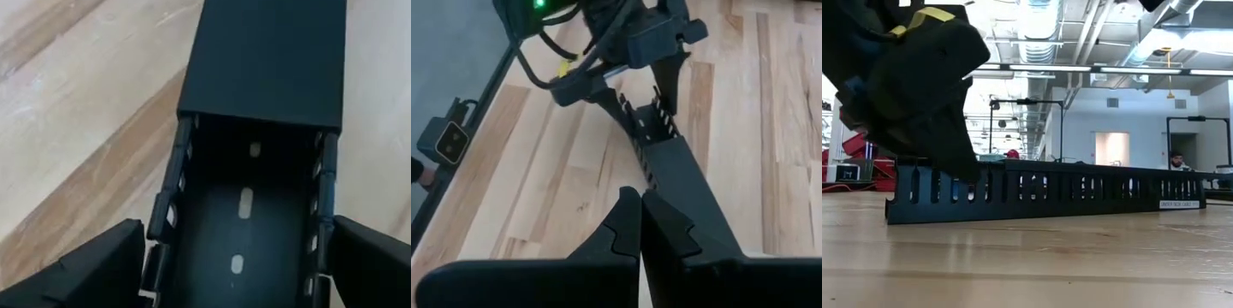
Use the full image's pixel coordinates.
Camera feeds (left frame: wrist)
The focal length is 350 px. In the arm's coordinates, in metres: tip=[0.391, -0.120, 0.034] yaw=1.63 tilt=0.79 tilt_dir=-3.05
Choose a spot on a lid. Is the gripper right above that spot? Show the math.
Lid: pixel (266, 40)
Where the gripper would land: (241, 236)
Offset right in the image: about 0.009 m
Offset up in the image: about 0.056 m
Image right, in the arm's axes = (cos(yaw), sin(yaw)) = (cos(1.63), sin(1.63)) = (-0.059, 0.998)
Image up, in the arm's axes = (-sin(yaw), cos(yaw)) = (-0.998, -0.059)
Move = offset right * image right + offset up * image up = 0.009 * (-0.059, 0.998) + 0.056 * (-0.998, -0.059) = (-0.056, 0.006) m
Goal = tip + move = (0.391, -0.120) + (-0.056, 0.006) = (0.335, -0.114) m
Distance to move = sqrt((-0.056)^2 + 0.006^2) = 0.056 m
Lined up (within 0.02 m)? 0.056 >= 0.02, so no
